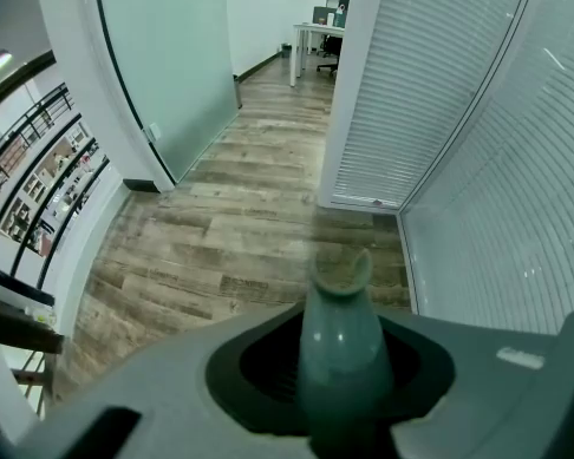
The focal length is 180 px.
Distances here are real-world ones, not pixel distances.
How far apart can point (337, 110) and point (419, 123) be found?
0.32 metres

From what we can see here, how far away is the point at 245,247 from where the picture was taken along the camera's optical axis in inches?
34.70

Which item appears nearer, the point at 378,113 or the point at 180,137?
the point at 378,113

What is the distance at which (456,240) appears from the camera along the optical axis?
48.3 centimetres

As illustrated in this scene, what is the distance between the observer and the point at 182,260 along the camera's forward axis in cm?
85.9

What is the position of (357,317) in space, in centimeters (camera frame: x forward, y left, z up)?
(7.7, -3.2, -4.3)

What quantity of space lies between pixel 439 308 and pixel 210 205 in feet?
4.04

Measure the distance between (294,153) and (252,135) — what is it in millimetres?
439

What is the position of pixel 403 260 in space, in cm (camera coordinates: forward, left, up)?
(79.7, -59.2, -17.0)

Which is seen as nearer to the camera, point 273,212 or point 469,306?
point 469,306

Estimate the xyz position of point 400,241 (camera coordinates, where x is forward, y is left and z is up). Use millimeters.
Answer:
(849, -615, -74)

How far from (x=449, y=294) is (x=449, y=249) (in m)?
0.18

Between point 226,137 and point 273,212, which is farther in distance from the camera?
point 226,137

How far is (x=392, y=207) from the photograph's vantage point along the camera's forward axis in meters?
0.90

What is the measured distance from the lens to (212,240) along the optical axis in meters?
0.91

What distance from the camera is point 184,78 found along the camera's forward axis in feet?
2.73

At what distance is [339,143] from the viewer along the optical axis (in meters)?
0.62

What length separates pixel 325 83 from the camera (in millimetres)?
2115

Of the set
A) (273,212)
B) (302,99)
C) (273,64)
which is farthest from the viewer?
(273,64)

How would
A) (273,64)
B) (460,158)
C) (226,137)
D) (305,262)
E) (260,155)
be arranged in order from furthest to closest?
(273,64) > (226,137) > (260,155) > (305,262) > (460,158)

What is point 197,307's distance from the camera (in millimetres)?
748

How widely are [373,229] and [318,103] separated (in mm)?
1638

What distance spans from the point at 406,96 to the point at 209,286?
108.2 centimetres
